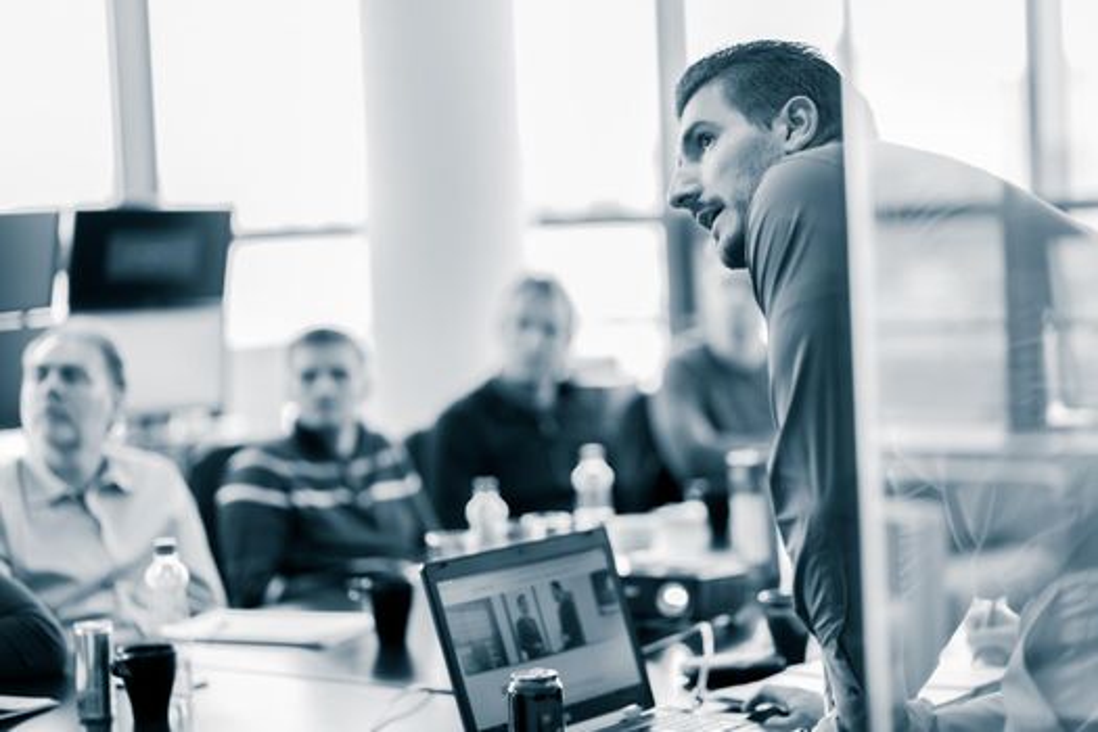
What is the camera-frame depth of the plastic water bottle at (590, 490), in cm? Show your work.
Edge pixels: (592, 443), (592, 526)
Physical size across the view ≈ 21.2 cm
Size in pixels = 526 - 443 = 83 px
Focal length ≈ 1590 px
Distance from the camera = focal length × physical size / size in pixels = 1590 × 21.2 / 83 = 406.1 cm
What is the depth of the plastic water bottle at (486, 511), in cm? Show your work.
Edge pixels: (478, 477), (495, 545)
Physical size across the view ≈ 15.8 cm
Size in pixels = √((495 - 478)² + (545 - 477)²) = 70 px
Distance from the camera = focal length × physical size / size in pixels = 1590 × 15.8 / 70 = 358.9 cm
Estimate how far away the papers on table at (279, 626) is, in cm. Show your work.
Edge pixels: (165, 626), (363, 635)
Physical size across the view ≈ 35.6 cm
Size in pixels = √((363 - 165)² + (635 - 626)²) = 198 px
Distance from the camera = focal length × physical size / size in pixels = 1590 × 35.6 / 198 = 285.9 cm
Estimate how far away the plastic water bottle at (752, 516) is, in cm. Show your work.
Edge pixels: (747, 447), (761, 584)
Physical size across the view ≈ 28.9 cm
Size in pixels = √((761 - 747)² + (584 - 447)²) = 138 px
Distance from the camera = focal length × physical size / size in pixels = 1590 × 28.9 / 138 = 333.0 cm
